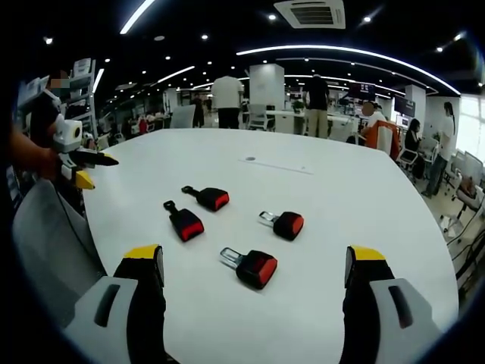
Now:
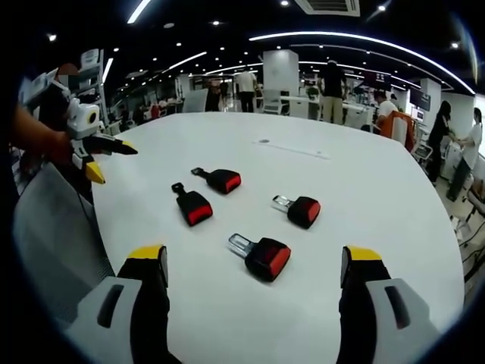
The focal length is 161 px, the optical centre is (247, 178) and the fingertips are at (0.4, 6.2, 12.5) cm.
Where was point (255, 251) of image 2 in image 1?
[244, 262]
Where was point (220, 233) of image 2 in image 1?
[212, 247]
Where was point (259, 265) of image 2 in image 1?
[249, 274]
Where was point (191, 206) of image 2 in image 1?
[183, 223]
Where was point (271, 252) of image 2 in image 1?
[259, 262]
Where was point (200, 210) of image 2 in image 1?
[192, 227]
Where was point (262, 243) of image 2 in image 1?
[251, 255]
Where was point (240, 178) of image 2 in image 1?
[228, 196]
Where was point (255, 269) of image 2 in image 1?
[245, 278]
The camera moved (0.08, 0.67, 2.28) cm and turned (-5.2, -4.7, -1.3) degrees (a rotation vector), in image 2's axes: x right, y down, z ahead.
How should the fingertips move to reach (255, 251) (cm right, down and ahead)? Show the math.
Same point in image 1: (244, 262)
Lens distortion: small
With the camera's turn undone = (244, 262) rotated by (5.2, 4.7, 1.3) degrees = (255, 244)
Parallax in y = 244 - 251 = -7 px, too small to triangulate
Estimated depth ≈ 19.1 cm
Right of the camera ≈ 1.0 cm
Down from the camera ≈ 9.4 cm
From the fingertips = (right, down, depth) - fingertips = (1.0, 9.4, 19.1) - (0.4, 6.2, 12.5) = (0.6, 3.2, 6.6) cm
Between the fingers? no
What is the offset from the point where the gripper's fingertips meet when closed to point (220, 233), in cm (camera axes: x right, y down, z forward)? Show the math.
Same point in image 1: (212, 247)
Lens distortion: small
With the camera's turn undone = (212, 247) rotated by (5.2, 4.7, 1.3) degrees = (225, 229)
Parallax in x = 225 - 220 = 5 px, too small to triangulate
Estimated depth ≈ 25.1 cm
Right of the camera ≈ -4.4 cm
Down from the camera ≈ 9.0 cm
From the fingertips = (right, down, depth) - fingertips = (-4.4, 9.0, 25.1) - (0.4, 6.2, 12.5) = (-4.8, 2.8, 12.6) cm
Between the fingers? no
